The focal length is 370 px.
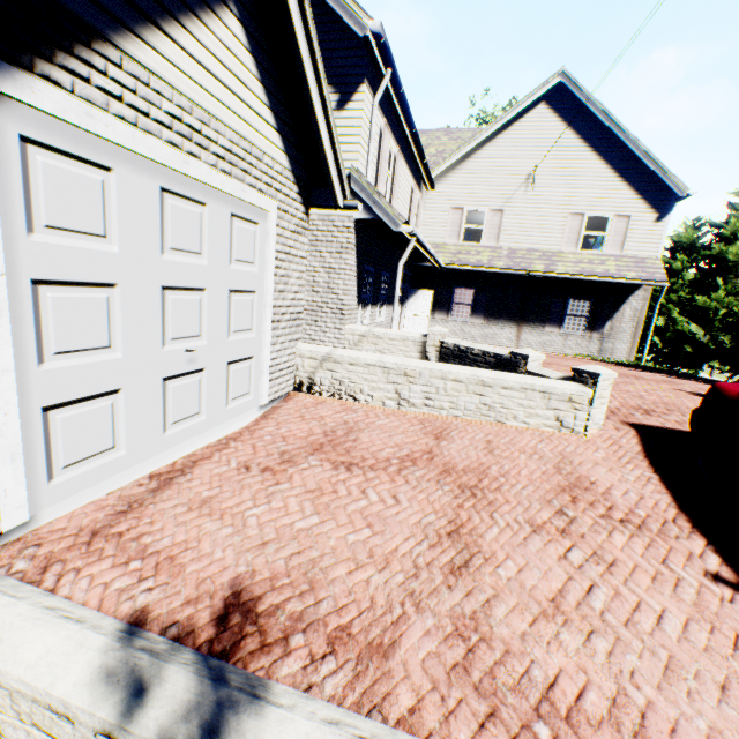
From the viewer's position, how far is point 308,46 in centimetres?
445

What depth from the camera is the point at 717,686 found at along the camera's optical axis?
2.60 meters

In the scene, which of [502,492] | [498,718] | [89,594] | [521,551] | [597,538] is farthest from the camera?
[502,492]

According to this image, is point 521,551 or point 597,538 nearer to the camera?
point 521,551

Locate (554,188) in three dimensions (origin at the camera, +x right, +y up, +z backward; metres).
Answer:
(7.95, 7.75, -15.84)

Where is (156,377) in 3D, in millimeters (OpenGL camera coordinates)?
(-2150, -76, -3729)

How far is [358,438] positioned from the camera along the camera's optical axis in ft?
17.5

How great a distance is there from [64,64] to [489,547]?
4965 millimetres

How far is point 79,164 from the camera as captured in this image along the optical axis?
2.73 meters

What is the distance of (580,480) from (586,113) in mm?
17071

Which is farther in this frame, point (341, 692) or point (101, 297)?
point (101, 297)

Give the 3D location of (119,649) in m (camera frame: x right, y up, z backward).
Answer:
(-1.14, -1.28, -1.69)

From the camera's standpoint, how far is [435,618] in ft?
8.98

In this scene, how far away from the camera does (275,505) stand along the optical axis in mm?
3875

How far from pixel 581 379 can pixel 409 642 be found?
453 centimetres

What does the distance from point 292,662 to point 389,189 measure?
445 inches

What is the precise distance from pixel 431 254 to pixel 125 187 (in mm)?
9837

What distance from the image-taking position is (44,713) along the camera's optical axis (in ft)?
5.42

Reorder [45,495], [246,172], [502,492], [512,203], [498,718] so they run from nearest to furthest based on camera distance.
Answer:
1. [498,718]
2. [45,495]
3. [502,492]
4. [246,172]
5. [512,203]

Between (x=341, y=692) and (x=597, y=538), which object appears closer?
(x=341, y=692)

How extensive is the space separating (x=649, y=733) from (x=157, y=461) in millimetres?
4532

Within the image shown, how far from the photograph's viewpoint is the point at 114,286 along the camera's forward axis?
3.15 m

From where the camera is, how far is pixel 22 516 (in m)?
2.68
